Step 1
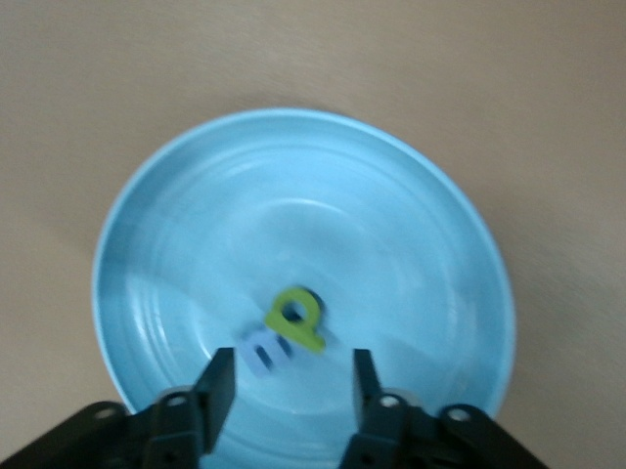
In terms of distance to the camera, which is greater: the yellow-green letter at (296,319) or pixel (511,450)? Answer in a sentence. That would be the yellow-green letter at (296,319).
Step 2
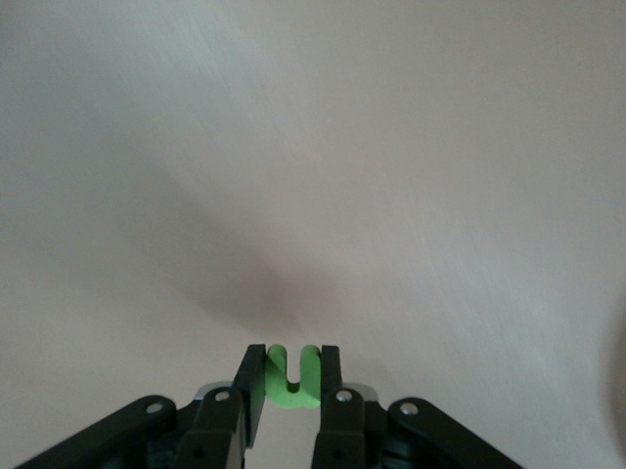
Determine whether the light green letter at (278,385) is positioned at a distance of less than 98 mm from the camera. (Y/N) N
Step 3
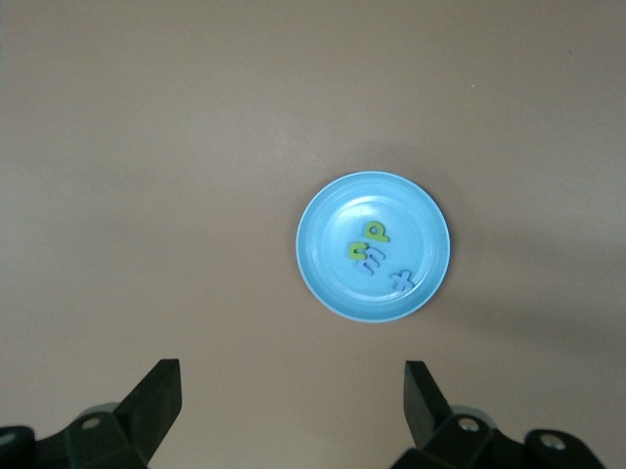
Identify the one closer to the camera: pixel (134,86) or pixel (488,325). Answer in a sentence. I'd say pixel (488,325).
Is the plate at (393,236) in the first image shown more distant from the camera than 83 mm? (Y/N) Y
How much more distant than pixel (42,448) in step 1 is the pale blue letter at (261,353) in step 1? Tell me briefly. Roughly 112 mm.
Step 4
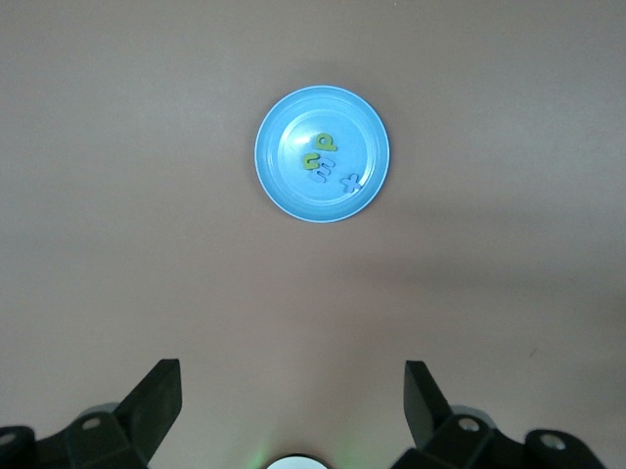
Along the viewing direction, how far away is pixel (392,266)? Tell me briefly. Depth: 620 mm.
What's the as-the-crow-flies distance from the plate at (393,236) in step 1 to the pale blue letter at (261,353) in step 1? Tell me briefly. Looks like 95 mm.
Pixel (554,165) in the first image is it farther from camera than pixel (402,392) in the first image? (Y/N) Y
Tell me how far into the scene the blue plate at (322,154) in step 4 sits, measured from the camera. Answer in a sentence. The blue plate at (322,154) in step 4 sits about 579 mm away.
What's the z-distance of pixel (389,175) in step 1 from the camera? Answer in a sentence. The camera is 165 mm from pixel (389,175) in step 1.
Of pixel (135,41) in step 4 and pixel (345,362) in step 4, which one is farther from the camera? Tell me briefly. Pixel (345,362) in step 4, I'd say.
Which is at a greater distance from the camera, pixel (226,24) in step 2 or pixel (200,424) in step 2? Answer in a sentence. Pixel (226,24) in step 2 lies farther out.
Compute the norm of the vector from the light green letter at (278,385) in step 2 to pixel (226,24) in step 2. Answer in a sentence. That's roughly 171 mm.
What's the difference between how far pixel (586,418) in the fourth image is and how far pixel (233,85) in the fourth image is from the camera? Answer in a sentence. That's about 98 mm.
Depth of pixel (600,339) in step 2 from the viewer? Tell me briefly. 197 mm.
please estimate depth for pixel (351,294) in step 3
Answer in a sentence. It's 523 mm away.
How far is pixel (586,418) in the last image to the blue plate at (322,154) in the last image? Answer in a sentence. The distance is about 653 mm.
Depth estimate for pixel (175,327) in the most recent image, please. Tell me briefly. 657 mm or so.
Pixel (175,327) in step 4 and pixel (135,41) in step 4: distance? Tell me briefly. About 460 mm apart.
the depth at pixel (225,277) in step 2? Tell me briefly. Roughly 198 mm.
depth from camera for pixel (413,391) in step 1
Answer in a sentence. I'd estimate 190 mm.
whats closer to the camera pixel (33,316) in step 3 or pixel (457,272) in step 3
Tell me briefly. Pixel (457,272) in step 3, by the look of it.
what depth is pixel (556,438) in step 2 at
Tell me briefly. About 203 mm.
